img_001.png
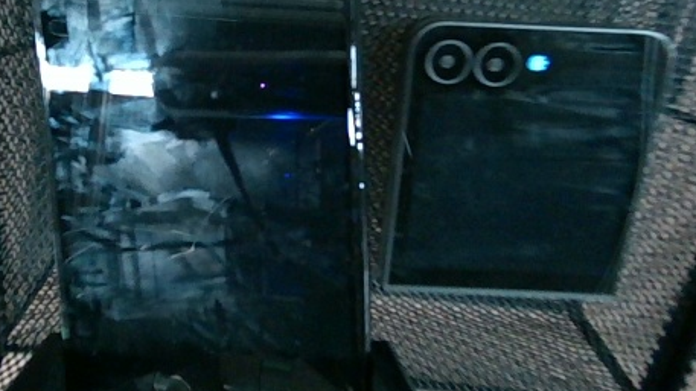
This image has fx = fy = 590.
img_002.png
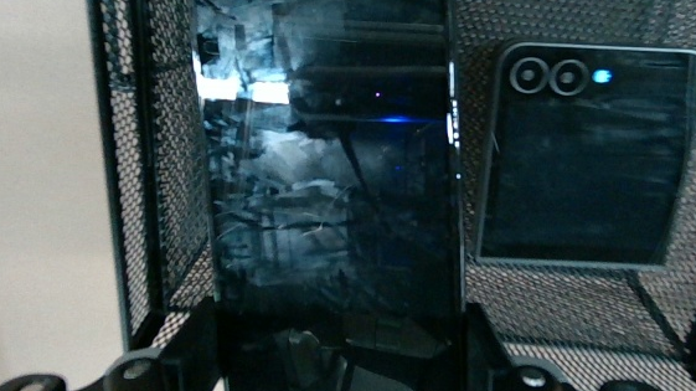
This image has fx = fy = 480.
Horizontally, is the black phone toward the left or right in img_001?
Right.
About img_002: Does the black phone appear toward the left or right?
Right.
